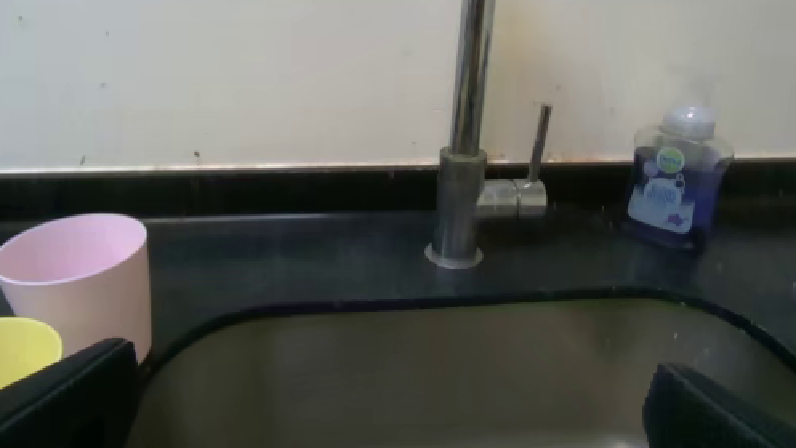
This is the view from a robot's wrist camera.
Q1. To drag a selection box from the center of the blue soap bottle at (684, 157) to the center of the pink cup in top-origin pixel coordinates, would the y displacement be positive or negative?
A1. positive

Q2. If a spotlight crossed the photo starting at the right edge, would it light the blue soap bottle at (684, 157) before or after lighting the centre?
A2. before

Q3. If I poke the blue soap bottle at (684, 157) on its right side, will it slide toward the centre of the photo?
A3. yes

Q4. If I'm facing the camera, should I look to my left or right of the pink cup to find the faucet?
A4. left

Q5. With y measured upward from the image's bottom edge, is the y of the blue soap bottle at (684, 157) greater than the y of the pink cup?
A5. yes

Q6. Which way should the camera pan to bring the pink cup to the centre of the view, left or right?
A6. left

